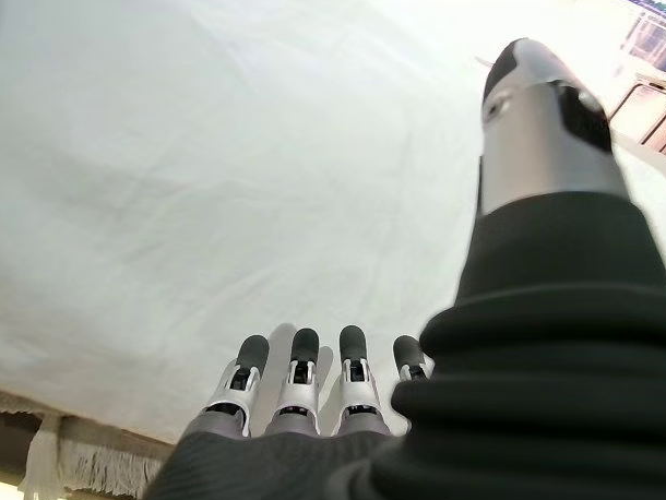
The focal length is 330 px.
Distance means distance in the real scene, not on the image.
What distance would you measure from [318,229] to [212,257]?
6.5 cm

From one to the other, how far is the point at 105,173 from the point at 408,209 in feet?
0.610

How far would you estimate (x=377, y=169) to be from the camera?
228 mm

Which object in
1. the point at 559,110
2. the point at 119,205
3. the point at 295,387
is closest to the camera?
the point at 559,110

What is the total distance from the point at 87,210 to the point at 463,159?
24.8 cm

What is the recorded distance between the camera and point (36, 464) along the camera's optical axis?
0.730ft

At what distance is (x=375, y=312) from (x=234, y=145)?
0.447 feet

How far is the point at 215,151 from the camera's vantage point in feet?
0.669

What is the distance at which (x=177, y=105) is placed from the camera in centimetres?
20.8

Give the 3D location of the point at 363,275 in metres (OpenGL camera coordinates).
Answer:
(0.019, -0.016, -0.211)

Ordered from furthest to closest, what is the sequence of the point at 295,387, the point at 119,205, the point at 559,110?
1. the point at 119,205
2. the point at 295,387
3. the point at 559,110

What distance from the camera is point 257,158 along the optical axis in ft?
0.683

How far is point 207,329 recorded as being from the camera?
7.49 inches

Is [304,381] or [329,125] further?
[329,125]

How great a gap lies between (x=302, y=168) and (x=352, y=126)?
0.165ft

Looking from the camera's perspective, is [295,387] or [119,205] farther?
[119,205]

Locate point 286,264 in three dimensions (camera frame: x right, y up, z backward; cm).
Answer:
(-2.8, -0.9, -20.3)

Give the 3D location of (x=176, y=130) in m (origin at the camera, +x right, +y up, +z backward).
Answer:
(-0.095, 0.073, -0.203)

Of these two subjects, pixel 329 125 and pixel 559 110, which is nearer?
pixel 559 110

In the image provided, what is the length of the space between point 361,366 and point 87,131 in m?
0.201

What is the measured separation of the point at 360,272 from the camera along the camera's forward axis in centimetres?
21.1

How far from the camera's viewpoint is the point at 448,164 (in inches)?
9.79

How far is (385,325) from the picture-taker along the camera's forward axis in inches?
8.28
